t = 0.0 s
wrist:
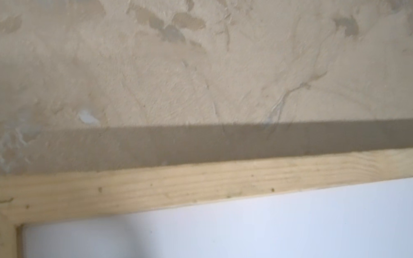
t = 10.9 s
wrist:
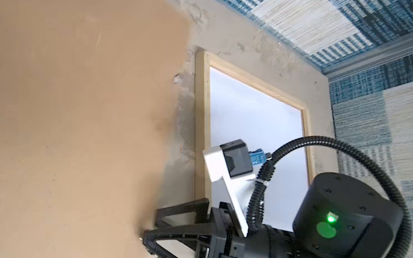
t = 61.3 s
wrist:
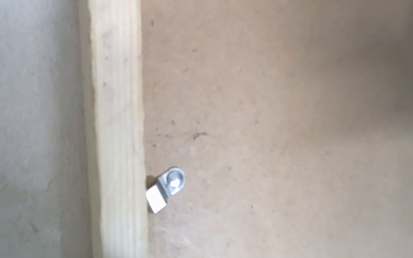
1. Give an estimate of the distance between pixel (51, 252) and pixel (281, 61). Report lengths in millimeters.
98 mm
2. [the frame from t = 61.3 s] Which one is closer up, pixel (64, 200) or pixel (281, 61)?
pixel (64, 200)
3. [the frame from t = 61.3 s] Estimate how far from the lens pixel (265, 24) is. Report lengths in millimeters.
107 mm
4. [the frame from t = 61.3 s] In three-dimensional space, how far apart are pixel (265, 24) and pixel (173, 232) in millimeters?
74 mm
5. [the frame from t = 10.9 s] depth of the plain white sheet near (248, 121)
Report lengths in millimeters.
583 mm
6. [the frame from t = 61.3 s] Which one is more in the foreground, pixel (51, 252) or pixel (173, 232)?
pixel (51, 252)
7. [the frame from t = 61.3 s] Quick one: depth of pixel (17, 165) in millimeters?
67 mm
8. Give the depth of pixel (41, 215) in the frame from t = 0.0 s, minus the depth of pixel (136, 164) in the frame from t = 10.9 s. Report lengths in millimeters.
-277 mm
